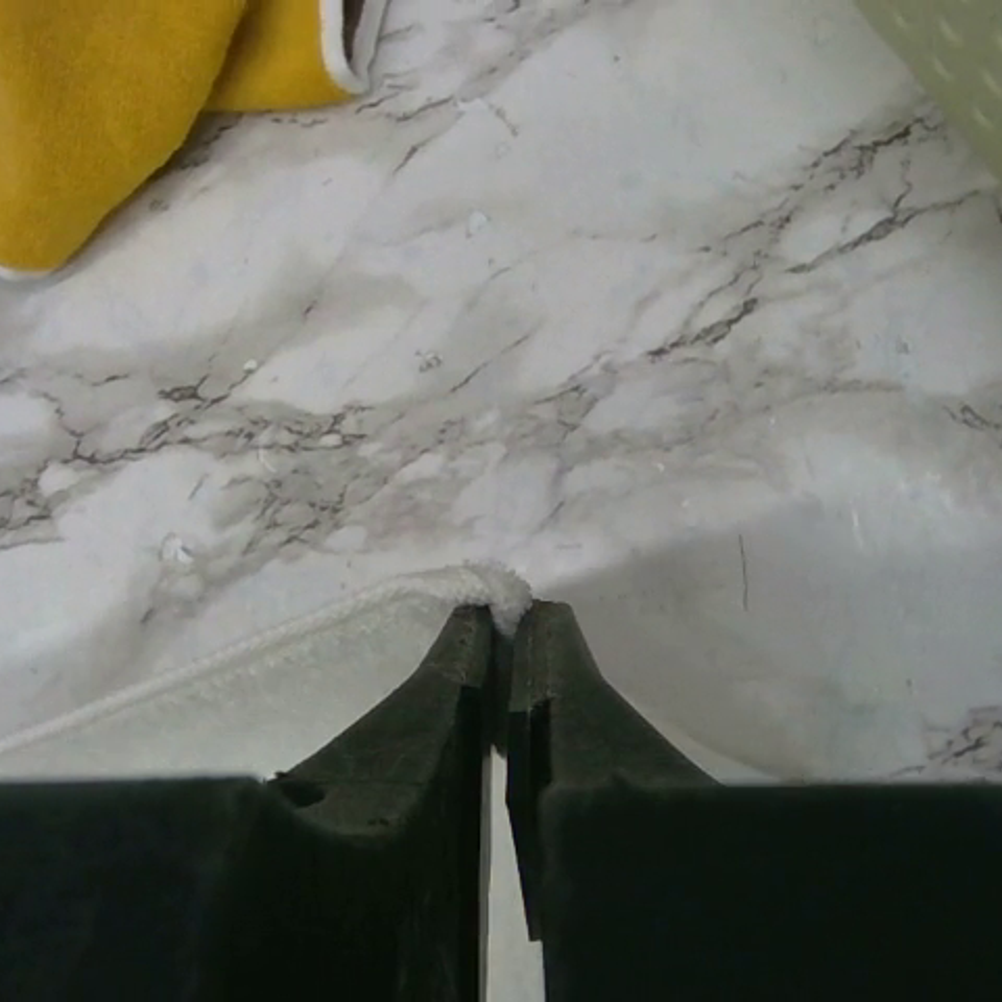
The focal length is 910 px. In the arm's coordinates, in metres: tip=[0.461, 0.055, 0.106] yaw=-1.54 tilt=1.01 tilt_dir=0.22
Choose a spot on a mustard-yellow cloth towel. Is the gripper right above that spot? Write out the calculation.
Mustard-yellow cloth towel: at (74, 84)
Going straight down, the gripper lands at: (626, 613)
Error right in the image ≈ -0.143 m
Error up in the image ≈ 0.144 m
Image right, in the arm's axes = (cos(yaw), sin(yaw)) = (cos(-1.54), sin(-1.54)) = (0.031, -1.000)
Image up, in the arm's axes = (-sin(yaw), cos(yaw)) = (1.000, 0.031)
Move = error right · image right + error up · image up = -0.143 · (0.031, -1.000) + 0.144 · (1.000, 0.031) = (0.140, 0.147) m
Goal = tip + move = (0.461, 0.055) + (0.140, 0.147) = (0.601, 0.202) m
Length of the move = √(0.140² + 0.147²) = 0.203 m
Lined up (within 0.02 m)? 0.203 ≥ 0.02, so no
